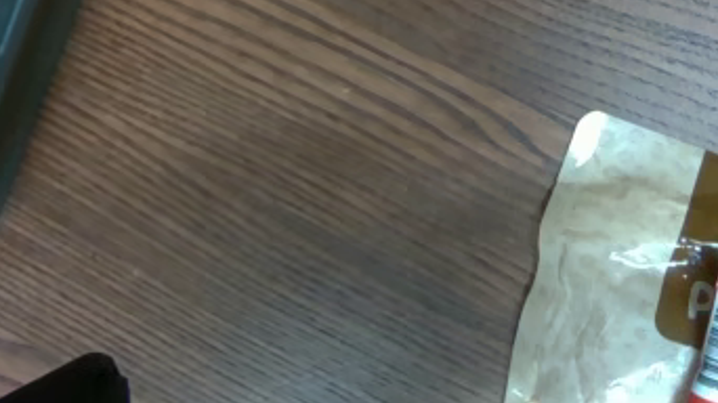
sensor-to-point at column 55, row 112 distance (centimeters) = 26.9
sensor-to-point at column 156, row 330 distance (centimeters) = 27.2
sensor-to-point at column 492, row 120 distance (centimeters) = 23.2
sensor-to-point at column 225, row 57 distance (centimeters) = 25.1
